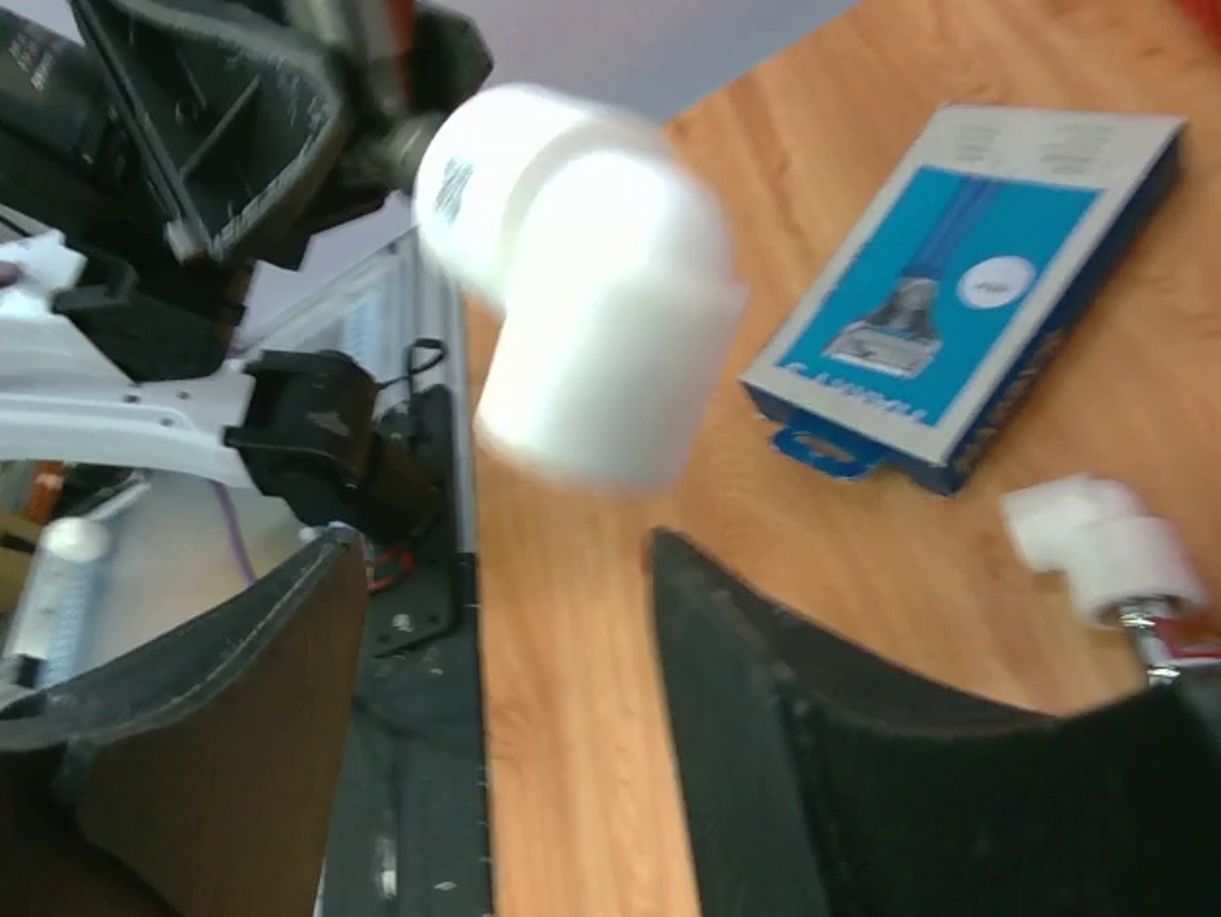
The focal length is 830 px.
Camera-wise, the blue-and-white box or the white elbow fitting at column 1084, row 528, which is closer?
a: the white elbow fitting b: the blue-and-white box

a

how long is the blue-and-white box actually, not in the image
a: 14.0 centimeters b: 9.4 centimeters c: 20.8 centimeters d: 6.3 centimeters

c

